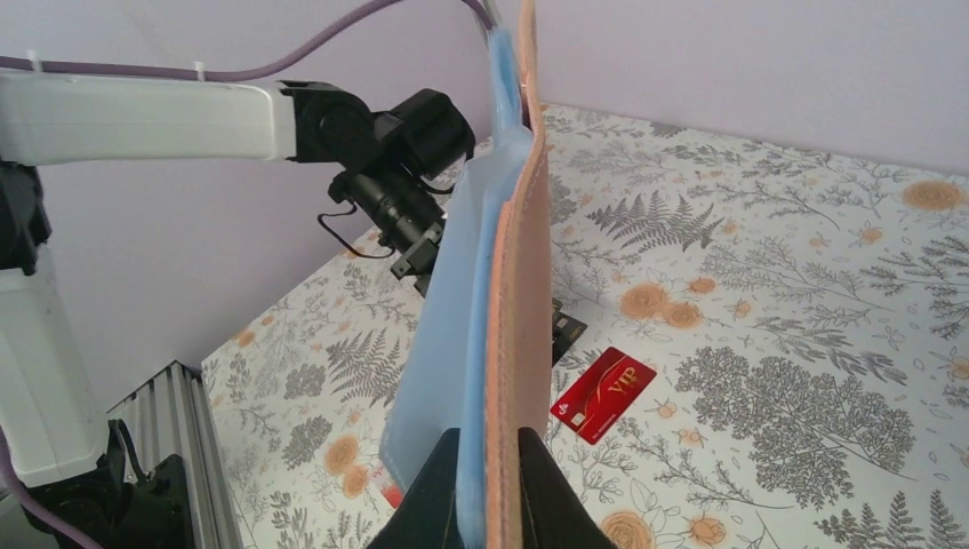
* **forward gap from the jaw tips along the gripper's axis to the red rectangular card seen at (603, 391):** 28 centimetres
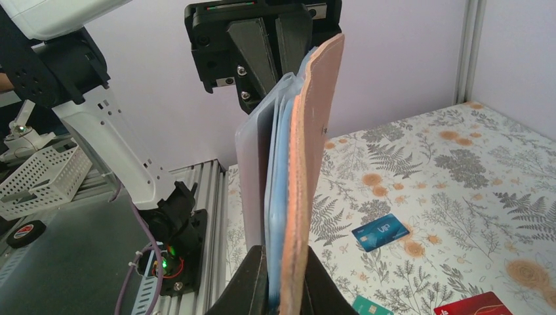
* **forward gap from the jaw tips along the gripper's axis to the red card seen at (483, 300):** 19 centimetres
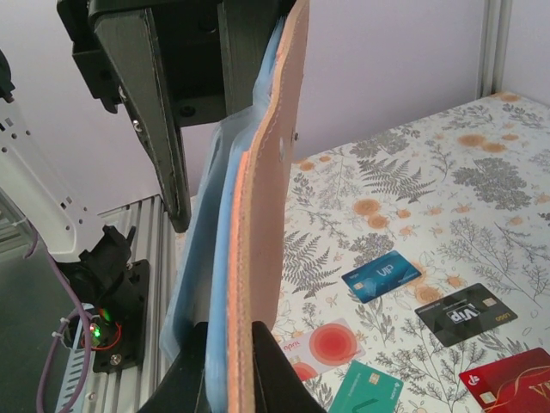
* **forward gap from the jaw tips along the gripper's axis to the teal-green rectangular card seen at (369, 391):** 19 centimetres
